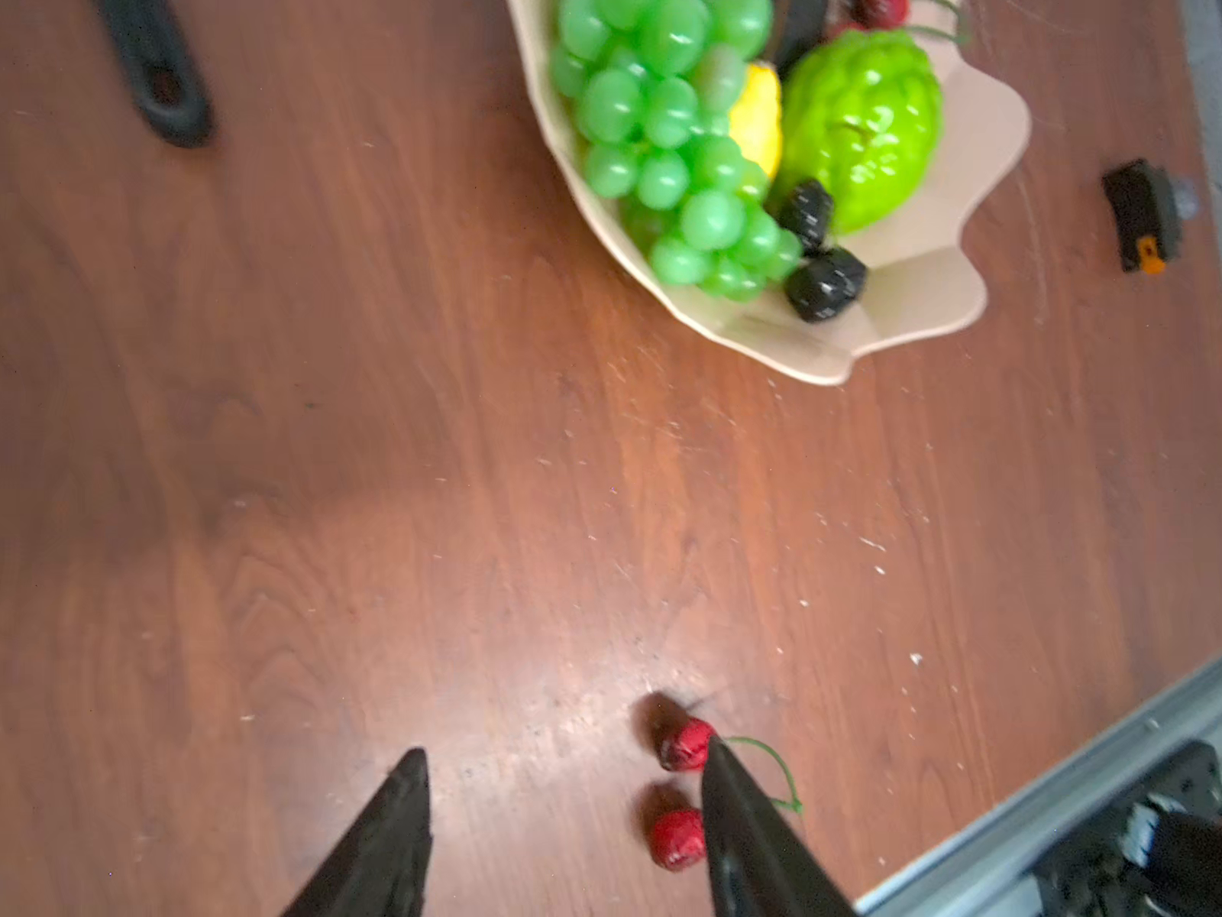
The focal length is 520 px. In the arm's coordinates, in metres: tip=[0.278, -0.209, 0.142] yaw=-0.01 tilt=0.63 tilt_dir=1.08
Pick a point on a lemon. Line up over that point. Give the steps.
Lemon: pixel (758, 109)
Going straight down, the gripper lands at: (467, 626)
Offset right in the picture: about 0.099 m
Offset up in the picture: about 0.191 m
Picture right, in the arm's axes = (cos(yaw), sin(yaw)) = (cos(-0.01), sin(-0.01)) = (1.000, -0.010)
Picture up, in the arm's axes = (-sin(yaw), cos(yaw)) = (0.010, 1.000)
Move = offset right * picture right + offset up * picture up = 0.099 * (1.000, -0.010) + 0.191 * (0.010, 1.000) = (0.101, 0.190) m
Goal = tip + move = (0.278, -0.209) + (0.101, 0.190) = (0.379, -0.019) m
Distance to move = sqrt(0.101^2 + 0.190^2) = 0.215 m
Lined up before moving (within 0.02 m)? 0.215 >= 0.02, so no
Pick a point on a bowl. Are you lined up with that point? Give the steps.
Bowl: pixel (926, 297)
Going straight down, the gripper lands at: (467, 626)
Offset right in the picture: about 0.199 m
Offset up in the picture: about 0.138 m
Picture right, in the arm's axes = (cos(yaw), sin(yaw)) = (cos(-0.01), sin(-0.01)) = (1.000, -0.010)
Picture up, in the arm's axes = (-sin(yaw), cos(yaw)) = (0.010, 1.000)
Move = offset right * picture right + offset up * picture up = 0.199 * (1.000, -0.010) + 0.138 * (0.010, 1.000) = (0.200, 0.136) m
Goal = tip + move = (0.278, -0.209) + (0.200, 0.136) = (0.478, -0.073) m
Distance to move = sqrt(0.200^2 + 0.136^2) = 0.242 m
Lined up (within 0.02 m)? 0.242 >= 0.02, so no
